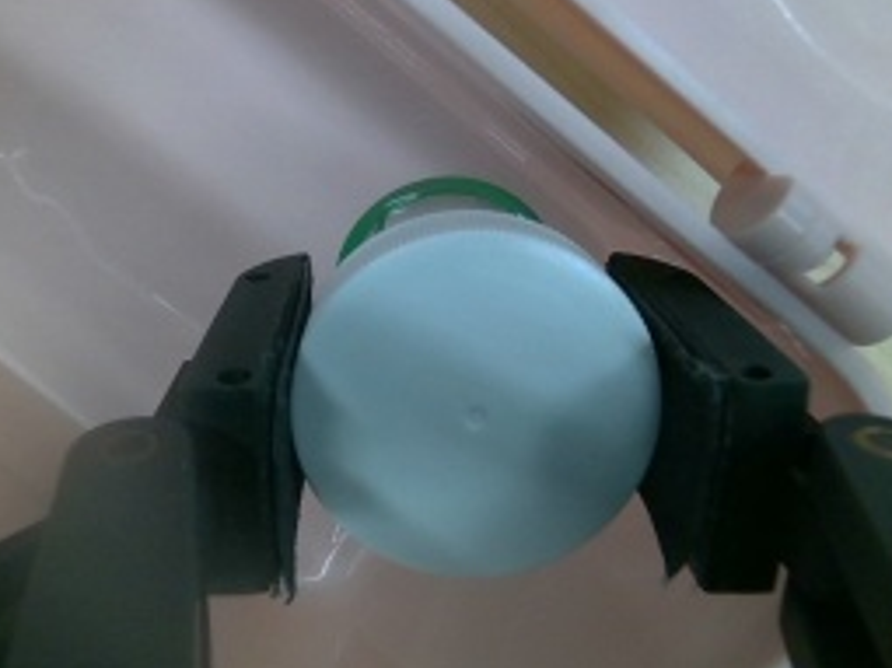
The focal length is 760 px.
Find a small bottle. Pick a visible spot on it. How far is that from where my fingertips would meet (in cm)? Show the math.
Where the fingertips would meet: at (450, 313), depth ~ 11.2 cm
Small bottle: at (477, 375), depth ~ 8.1 cm
Forward = object depth - fingertip depth = 8.1 - 11.2 = -3.1 cm
Right of the fingertips ~ 0.0 cm
Down from the fingertips ~ 0.5 cm
Straight-line distance = sqrt(forward**2 + right**2 + down**2) = sqrt((-3.1)**2 + 0.0**2 + 0.5**2) = 3.1 cm
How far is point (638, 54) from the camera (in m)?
0.085
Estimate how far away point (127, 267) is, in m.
0.221
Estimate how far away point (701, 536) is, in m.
0.075
